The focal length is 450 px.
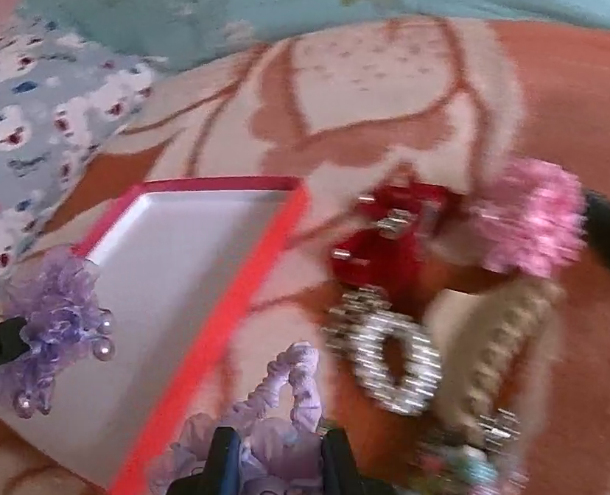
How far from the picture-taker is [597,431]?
18.0cm

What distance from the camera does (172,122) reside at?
58.0 cm

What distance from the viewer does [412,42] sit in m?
0.459

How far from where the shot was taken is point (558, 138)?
1.167 feet

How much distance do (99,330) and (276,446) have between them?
113mm

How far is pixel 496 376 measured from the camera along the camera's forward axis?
22.4 cm

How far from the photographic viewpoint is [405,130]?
426 millimetres

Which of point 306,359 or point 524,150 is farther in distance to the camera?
point 524,150

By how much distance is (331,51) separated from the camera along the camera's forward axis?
19.90 inches

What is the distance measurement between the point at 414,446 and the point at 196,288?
0.211m

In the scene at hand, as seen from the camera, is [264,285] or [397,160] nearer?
[264,285]

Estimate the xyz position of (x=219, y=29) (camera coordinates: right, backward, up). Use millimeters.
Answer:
(-112, -582, 310)

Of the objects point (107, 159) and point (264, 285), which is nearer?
point (264, 285)

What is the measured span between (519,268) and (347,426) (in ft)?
0.492

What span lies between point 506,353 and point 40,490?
30.1 cm

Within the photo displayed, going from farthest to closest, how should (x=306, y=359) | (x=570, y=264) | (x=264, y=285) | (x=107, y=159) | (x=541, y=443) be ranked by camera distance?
(x=107, y=159) → (x=264, y=285) → (x=570, y=264) → (x=541, y=443) → (x=306, y=359)

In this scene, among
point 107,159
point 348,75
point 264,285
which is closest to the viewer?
point 264,285

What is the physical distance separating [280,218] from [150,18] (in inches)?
18.22

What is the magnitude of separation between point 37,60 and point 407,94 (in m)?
0.499

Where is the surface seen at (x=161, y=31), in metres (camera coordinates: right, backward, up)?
(-0.207, -0.612, 0.335)

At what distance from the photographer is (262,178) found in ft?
1.304

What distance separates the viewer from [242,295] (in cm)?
31.7

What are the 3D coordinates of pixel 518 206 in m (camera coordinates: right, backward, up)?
(0.142, -0.282, 0.031)
